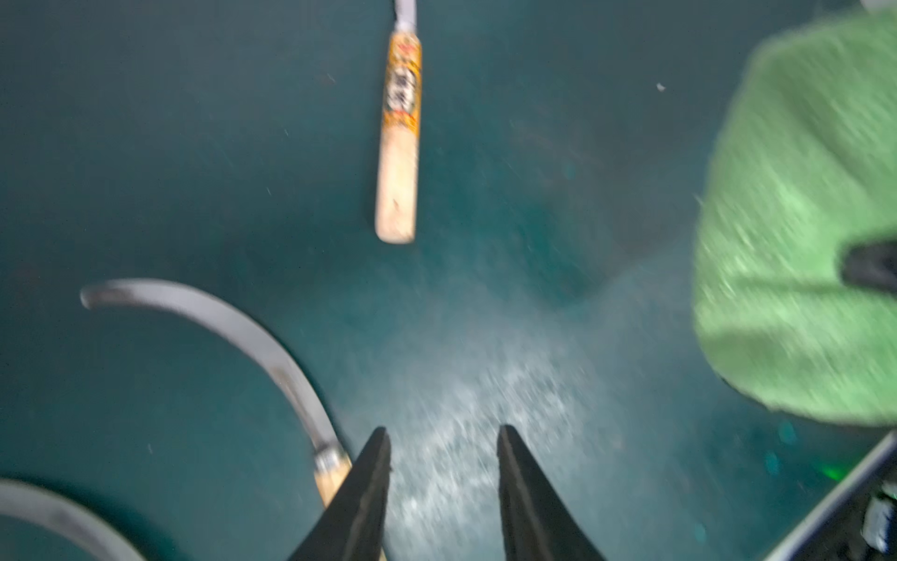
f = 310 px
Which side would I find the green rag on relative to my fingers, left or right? right
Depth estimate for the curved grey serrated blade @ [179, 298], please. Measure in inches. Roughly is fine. 7
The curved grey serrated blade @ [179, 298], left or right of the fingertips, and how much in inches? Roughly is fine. left: 6
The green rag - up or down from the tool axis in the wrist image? up
